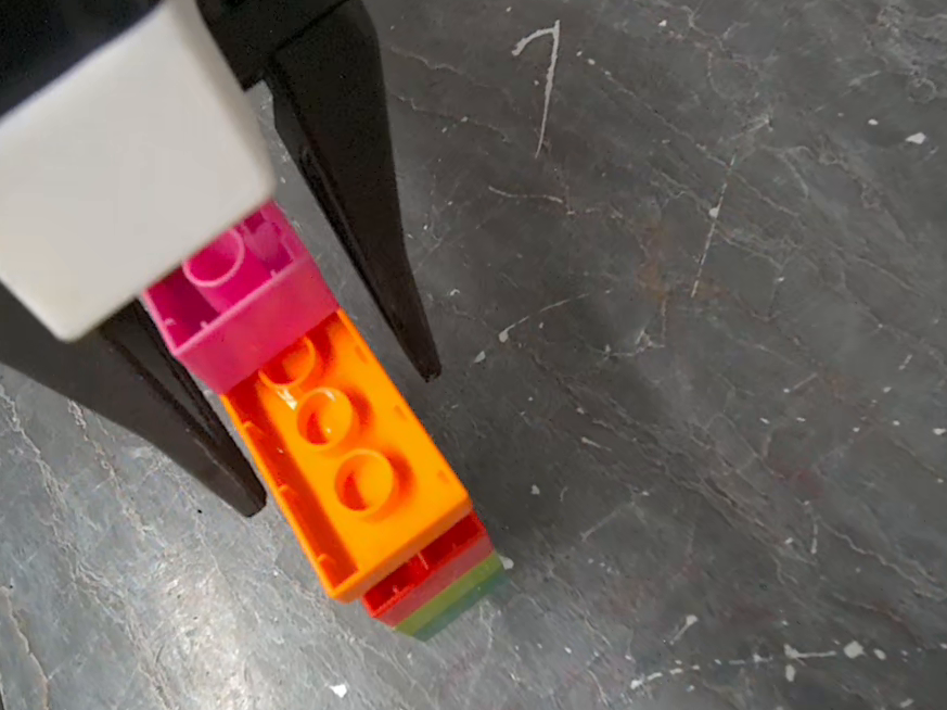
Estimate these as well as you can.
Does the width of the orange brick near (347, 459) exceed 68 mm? No.
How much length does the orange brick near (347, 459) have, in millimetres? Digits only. 49
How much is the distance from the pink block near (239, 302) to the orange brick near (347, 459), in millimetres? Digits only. 36
